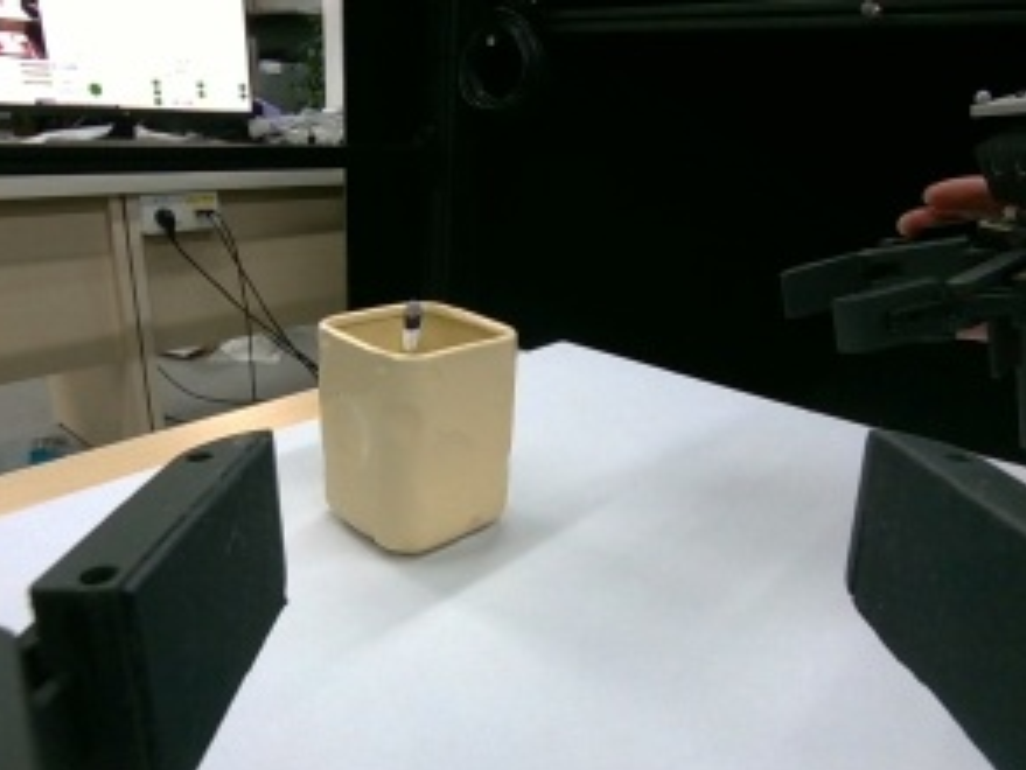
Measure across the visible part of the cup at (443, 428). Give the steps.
Physical size ≈ 9.8 cm
Edges: (320, 428), (513, 428)
Size in pixels = 513 − 320 = 193 px
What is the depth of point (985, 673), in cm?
7.9
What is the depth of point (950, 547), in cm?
8.4
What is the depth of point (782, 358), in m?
1.144
